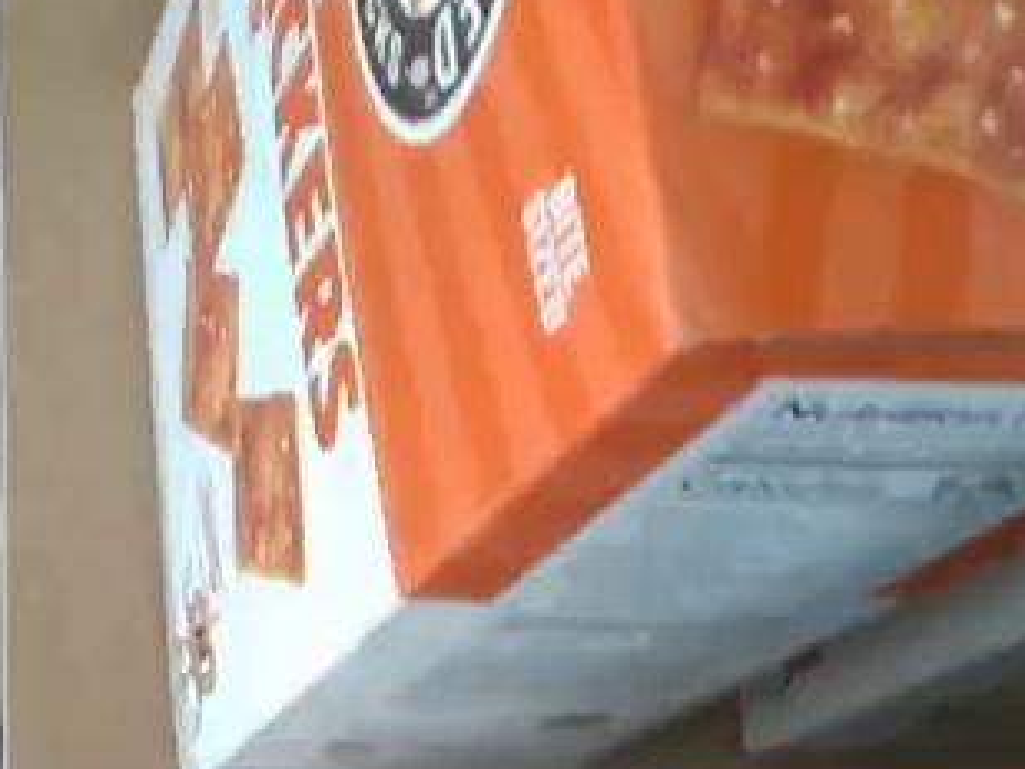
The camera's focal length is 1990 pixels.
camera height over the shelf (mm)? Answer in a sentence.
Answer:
The camera is 349 mm above the shelf.
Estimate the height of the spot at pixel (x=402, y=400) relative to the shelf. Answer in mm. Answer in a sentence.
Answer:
Measured up from the shelf, the spot at pixel (x=402, y=400) is at 141 mm.
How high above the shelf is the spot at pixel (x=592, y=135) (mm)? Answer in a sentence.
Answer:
The spot at pixel (x=592, y=135) is 199 mm above the shelf.
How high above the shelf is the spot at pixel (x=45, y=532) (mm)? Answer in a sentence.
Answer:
Relative to the shelf, the height of the spot at pixel (x=45, y=532) is 0 mm.
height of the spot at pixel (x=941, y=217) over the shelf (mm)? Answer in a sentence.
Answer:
The spot at pixel (x=941, y=217) is 209 mm above the shelf.
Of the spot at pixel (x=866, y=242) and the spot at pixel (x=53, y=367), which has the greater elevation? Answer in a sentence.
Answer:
Of the spot at pixel (x=866, y=242) and the spot at pixel (x=53, y=367), the spot at pixel (x=866, y=242) is higher.
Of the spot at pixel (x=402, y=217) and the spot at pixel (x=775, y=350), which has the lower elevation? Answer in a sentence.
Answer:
Of the spot at pixel (x=402, y=217) and the spot at pixel (x=775, y=350), the spot at pixel (x=402, y=217) is lower.
